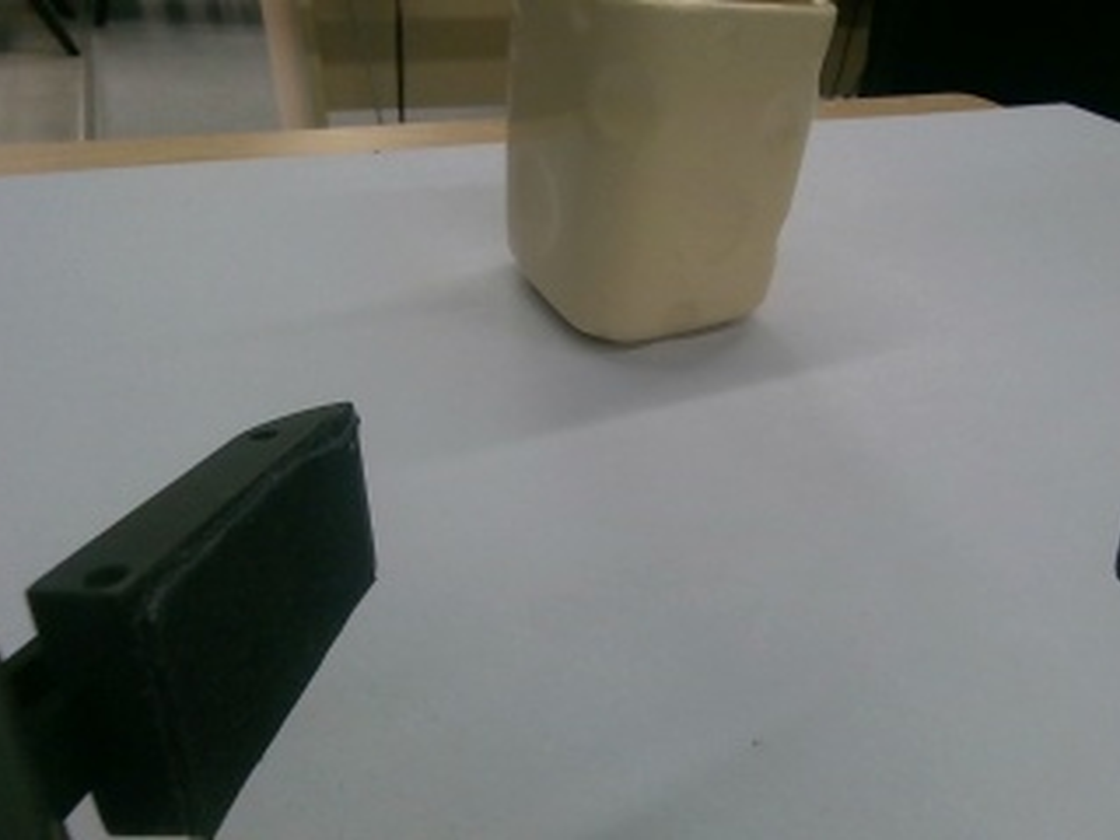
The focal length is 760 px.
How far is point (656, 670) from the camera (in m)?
0.171
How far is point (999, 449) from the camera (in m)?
0.253
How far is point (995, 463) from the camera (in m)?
0.246
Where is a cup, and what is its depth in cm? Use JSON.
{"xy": [659, 166], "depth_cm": 22.3}
